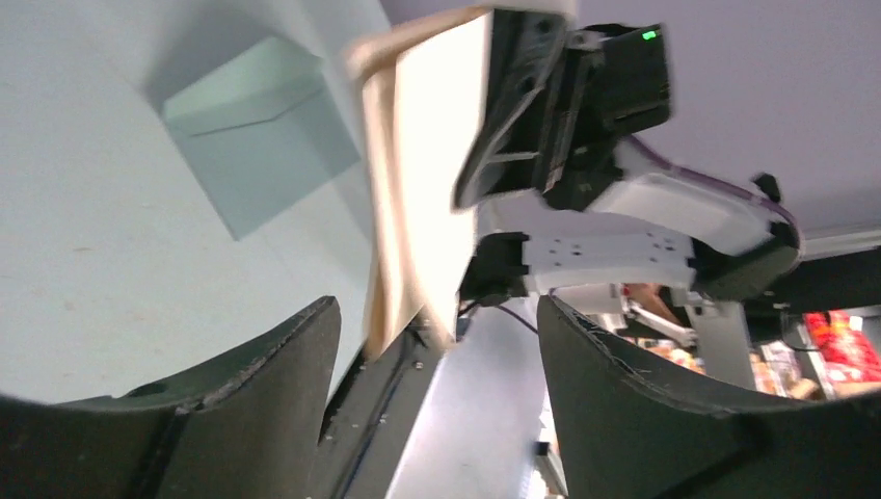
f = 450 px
Q: Where does the envelope @ [251, 120] sit laterally compared with the fingertips? [centimetres] Digits only. Use signs: + is left.
A: 18.4
Q: Would the hand remain short of the envelope @ [251, 120] following a 61 cm forward move along its axis? Answer yes or no.
A: no
